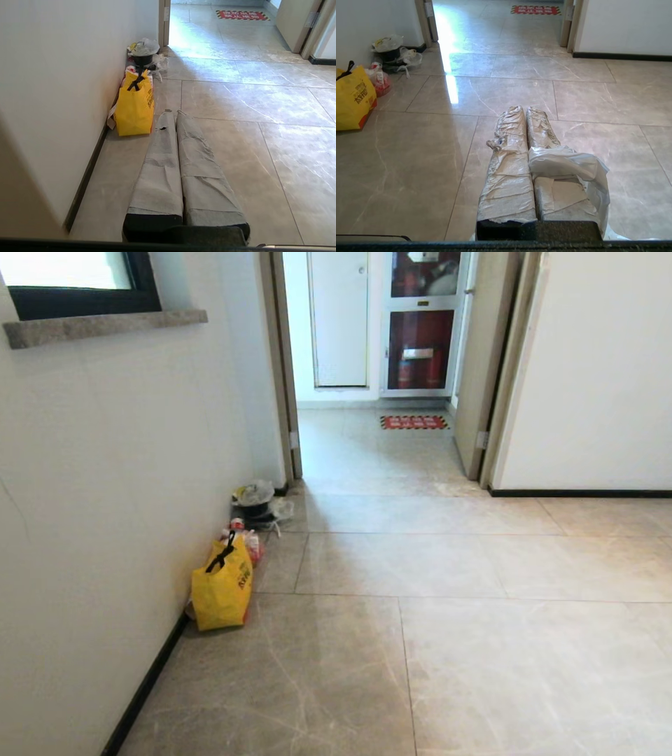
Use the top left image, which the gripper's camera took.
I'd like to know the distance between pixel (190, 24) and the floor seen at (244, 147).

Approximately 1.954 metres.

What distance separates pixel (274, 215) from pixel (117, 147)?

Approximately 0.694 metres.

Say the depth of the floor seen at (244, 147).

Approximately 1.105 metres.

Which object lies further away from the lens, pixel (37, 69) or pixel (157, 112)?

Pixel (157, 112).

